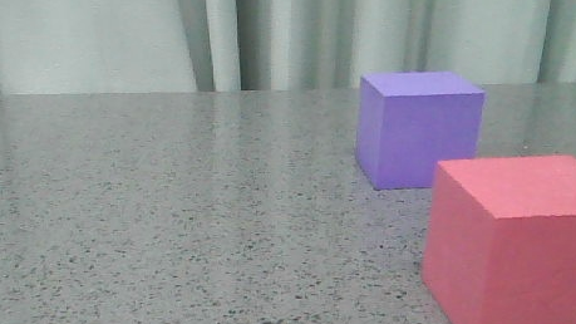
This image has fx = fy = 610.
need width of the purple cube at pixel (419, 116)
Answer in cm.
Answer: Maybe 8 centimetres.
